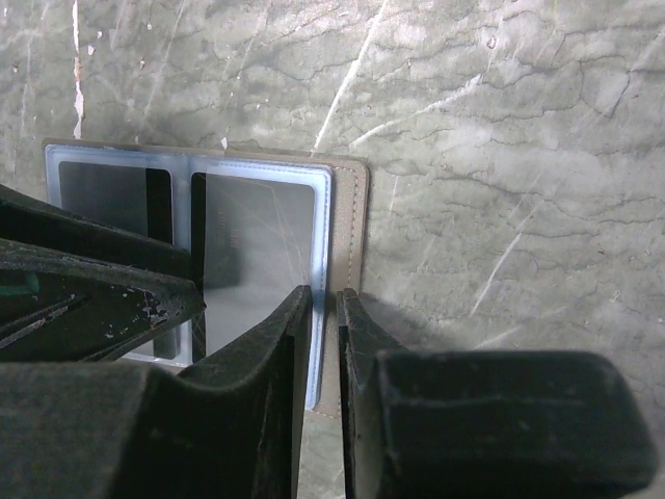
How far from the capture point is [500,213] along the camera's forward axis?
0.425 ft

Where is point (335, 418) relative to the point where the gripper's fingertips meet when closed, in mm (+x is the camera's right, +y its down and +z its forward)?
(1, 54, 19)

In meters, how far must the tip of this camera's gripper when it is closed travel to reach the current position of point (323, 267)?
0.01

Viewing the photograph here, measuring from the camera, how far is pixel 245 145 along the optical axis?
0.16 metres

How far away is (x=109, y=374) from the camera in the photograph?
0.108 feet

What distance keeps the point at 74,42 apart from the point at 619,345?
0.25 metres

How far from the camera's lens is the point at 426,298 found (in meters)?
0.14

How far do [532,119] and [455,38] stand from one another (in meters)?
0.03

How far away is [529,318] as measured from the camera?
0.13 metres

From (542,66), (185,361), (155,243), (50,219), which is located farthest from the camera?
(185,361)

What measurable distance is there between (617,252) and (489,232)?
0.04m

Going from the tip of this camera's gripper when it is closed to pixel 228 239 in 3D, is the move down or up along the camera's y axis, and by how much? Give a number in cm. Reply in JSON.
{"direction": "up", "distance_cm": 2.0}

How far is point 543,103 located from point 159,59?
147mm

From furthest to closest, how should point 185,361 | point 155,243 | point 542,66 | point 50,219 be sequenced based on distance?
point 185,361 > point 155,243 > point 50,219 > point 542,66

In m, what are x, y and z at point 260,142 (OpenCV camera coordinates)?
(-0.031, -0.040, 0.157)

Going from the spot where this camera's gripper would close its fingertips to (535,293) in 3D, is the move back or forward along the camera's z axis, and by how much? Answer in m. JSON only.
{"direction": "back", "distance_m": 0.019}

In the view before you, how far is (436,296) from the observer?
14.2cm

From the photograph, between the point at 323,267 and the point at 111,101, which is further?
the point at 111,101

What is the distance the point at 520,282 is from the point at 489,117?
53 millimetres

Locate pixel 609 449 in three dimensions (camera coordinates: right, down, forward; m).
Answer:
(0.019, 0.014, 0.029)

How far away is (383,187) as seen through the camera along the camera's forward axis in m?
0.14

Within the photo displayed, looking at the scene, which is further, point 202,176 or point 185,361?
point 185,361

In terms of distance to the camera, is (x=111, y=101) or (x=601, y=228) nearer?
(x=601, y=228)

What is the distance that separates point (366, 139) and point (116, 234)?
9.8 cm

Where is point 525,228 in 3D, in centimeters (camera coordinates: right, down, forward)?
(5.8, -0.6, 12.8)

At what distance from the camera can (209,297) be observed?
17.1 cm

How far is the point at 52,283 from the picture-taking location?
117mm
